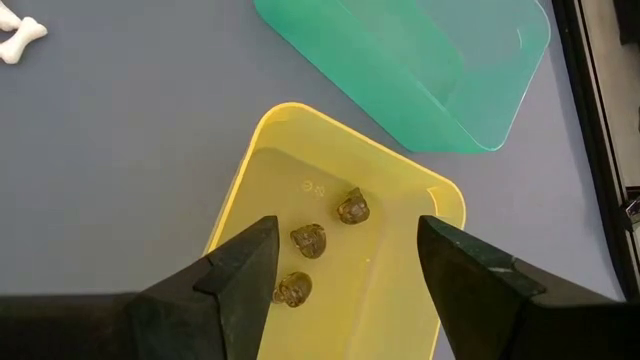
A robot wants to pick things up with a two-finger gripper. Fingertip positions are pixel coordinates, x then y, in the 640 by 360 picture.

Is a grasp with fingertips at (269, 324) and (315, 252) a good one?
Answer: No

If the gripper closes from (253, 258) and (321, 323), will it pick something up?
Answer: Yes

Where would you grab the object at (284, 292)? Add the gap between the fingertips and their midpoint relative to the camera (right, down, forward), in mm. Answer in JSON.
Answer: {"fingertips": [[271, 267], [312, 307]], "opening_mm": 38, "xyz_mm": [-16, 66, 201]}

